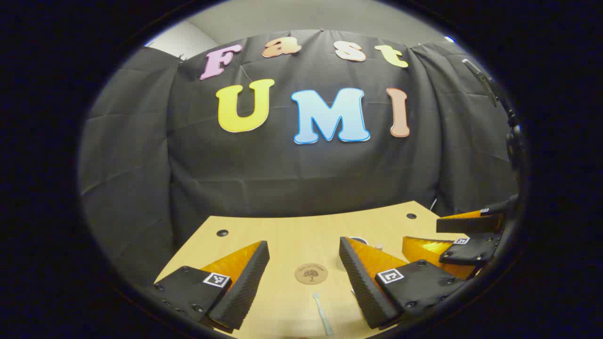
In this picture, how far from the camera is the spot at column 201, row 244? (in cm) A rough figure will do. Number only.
46

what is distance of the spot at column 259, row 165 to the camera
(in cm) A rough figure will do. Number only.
67

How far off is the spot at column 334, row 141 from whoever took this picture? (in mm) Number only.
639

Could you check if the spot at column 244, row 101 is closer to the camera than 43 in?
Yes.

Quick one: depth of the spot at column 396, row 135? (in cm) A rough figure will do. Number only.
62

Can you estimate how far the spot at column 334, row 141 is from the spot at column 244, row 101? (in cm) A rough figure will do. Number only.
47

